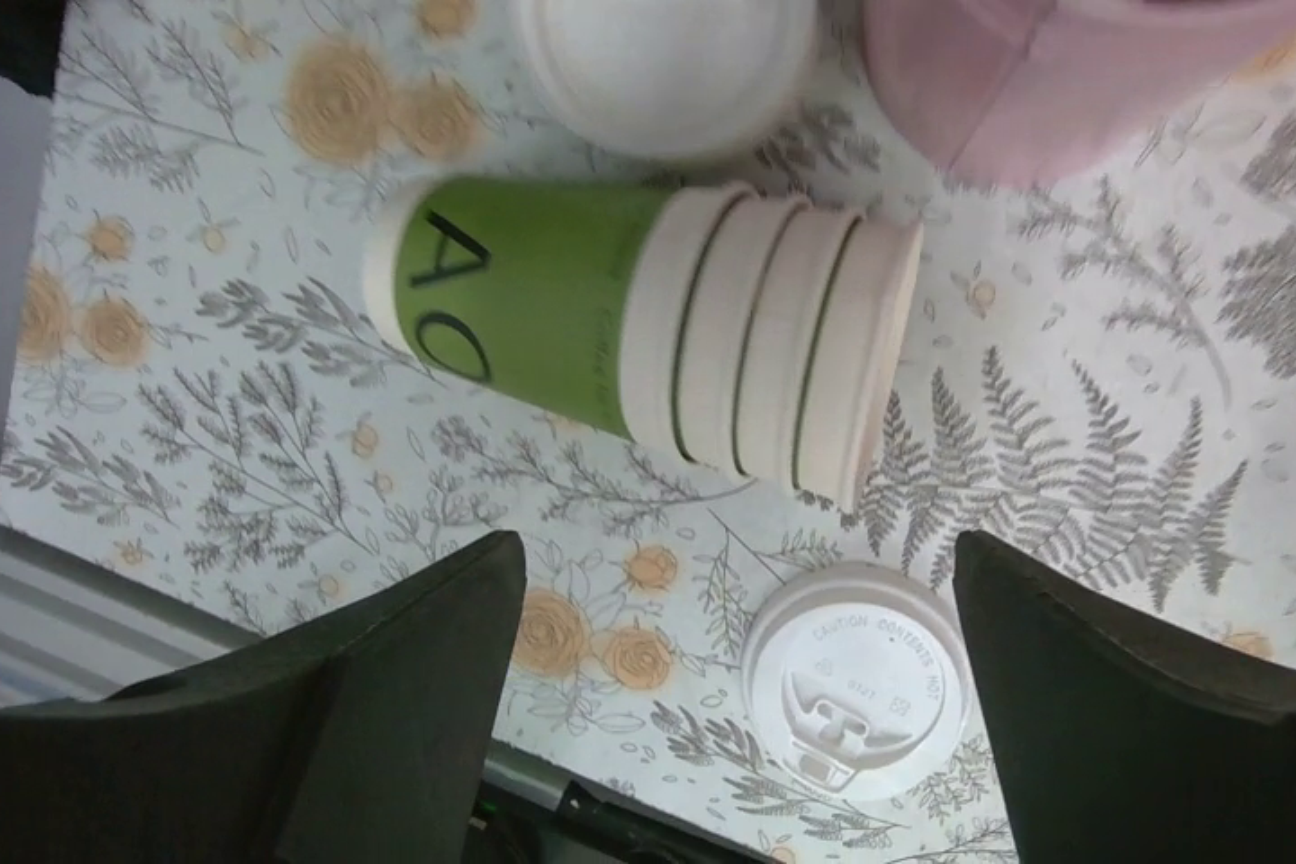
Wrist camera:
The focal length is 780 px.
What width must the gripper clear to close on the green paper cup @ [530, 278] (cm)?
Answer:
I'd estimate 6.3 centimetres.
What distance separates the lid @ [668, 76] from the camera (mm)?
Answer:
Somewhere near 220 millimetres.
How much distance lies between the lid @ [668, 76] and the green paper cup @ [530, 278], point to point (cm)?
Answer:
Close to 7.1 centimetres.
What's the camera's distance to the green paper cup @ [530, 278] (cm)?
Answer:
That's 20.8 centimetres.
